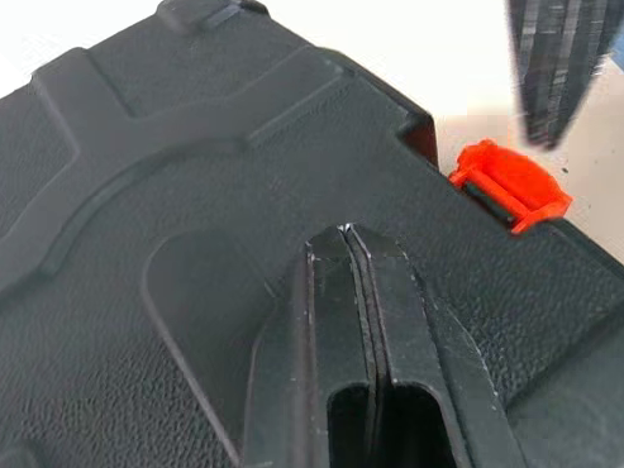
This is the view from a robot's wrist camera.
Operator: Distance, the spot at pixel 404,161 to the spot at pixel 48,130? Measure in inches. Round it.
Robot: 4
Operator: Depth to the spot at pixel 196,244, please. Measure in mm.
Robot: 107
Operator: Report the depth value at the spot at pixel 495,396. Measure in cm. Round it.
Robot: 7
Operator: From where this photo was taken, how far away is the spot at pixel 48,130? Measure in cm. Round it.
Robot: 14
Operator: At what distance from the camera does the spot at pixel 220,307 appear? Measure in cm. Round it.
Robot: 10
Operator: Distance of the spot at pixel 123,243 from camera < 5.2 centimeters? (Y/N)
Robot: N.
